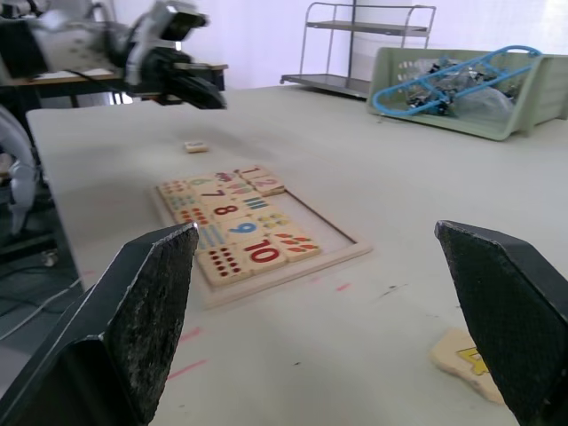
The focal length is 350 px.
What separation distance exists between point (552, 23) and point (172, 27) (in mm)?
707

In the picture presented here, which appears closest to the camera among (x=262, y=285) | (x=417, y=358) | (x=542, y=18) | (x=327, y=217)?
(x=417, y=358)

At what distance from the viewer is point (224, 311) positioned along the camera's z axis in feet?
0.674

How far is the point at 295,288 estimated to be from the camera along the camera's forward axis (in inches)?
8.78

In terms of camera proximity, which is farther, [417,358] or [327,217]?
[327,217]

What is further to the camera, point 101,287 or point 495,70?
point 495,70

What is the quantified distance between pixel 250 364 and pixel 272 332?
0.92 inches

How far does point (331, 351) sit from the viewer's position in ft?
0.588

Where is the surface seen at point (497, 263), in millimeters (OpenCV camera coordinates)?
(46, 11, 74)

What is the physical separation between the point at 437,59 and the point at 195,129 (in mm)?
492

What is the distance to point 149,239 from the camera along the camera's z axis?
0.259 ft

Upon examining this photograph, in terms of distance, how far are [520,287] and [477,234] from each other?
1.8cm

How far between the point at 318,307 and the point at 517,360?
5.69 inches

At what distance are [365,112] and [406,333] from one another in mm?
534

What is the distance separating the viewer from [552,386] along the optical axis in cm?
6.1

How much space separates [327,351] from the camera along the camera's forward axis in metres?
0.180

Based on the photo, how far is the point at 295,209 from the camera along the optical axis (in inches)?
12.46

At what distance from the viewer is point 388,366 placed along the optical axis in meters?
0.170

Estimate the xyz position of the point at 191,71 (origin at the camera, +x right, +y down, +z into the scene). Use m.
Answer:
(-0.106, -0.162, 0.396)

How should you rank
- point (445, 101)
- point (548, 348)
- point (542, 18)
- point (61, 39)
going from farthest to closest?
point (542, 18), point (445, 101), point (61, 39), point (548, 348)

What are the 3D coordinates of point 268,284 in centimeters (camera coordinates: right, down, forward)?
(-1.0, 4.6, 22.4)

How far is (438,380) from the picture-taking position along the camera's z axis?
16.3 centimetres
